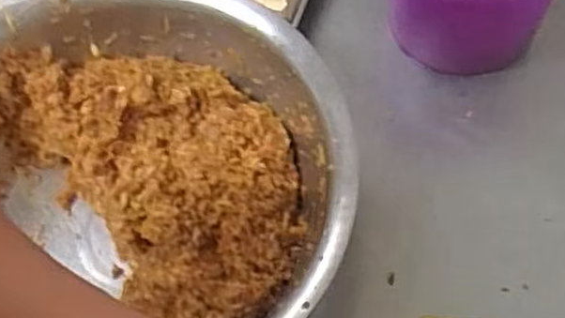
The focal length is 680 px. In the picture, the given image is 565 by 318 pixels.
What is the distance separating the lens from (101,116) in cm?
75.2

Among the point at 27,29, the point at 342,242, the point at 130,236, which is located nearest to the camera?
the point at 342,242

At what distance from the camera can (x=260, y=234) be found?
0.704 m

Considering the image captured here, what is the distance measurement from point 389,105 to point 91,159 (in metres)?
0.351

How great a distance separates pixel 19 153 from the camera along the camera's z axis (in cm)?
82.0

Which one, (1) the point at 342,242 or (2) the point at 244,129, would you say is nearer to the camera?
(1) the point at 342,242

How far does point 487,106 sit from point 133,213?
43.7 cm

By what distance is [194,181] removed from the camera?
0.713 meters

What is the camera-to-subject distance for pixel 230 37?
2.530ft

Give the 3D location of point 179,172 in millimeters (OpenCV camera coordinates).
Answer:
(-108, 14, 729)

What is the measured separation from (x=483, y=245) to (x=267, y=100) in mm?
291

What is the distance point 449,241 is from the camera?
0.737 m

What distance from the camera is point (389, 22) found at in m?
0.877

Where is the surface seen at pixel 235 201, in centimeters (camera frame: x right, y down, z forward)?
(-4.8, 4.4, 70.9)

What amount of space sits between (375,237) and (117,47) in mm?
378

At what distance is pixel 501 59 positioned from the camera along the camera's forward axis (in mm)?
823

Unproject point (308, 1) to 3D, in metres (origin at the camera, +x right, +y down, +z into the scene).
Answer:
(0.037, -0.220, 0.940)

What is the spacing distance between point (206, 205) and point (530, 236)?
0.354 metres

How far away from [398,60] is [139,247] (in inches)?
15.38

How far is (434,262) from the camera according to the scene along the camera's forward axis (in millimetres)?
730

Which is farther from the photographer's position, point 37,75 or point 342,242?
point 37,75

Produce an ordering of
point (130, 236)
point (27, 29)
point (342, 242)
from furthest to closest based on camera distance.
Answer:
point (27, 29)
point (130, 236)
point (342, 242)
